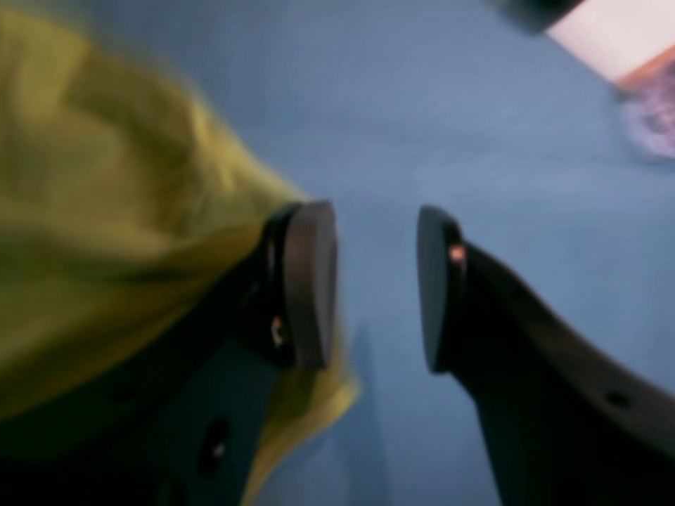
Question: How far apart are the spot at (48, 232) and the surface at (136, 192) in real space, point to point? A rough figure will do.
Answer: It comes to 0.03 m.

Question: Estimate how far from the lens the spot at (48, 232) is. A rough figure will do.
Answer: 0.14 m or so.

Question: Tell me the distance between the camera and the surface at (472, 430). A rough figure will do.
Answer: It's 0.17 m away.

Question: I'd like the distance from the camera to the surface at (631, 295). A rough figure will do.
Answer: Somewhere near 0.18 m.

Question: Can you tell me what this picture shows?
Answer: A black two-fingered gripper is open above a blue-grey surface, with a crumpled yellowish cloth on the left and some blurry items in the top right corner.

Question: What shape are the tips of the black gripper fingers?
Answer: Flat and roughly rectangular

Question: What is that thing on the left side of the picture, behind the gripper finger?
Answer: A crumpled yellowish cloth

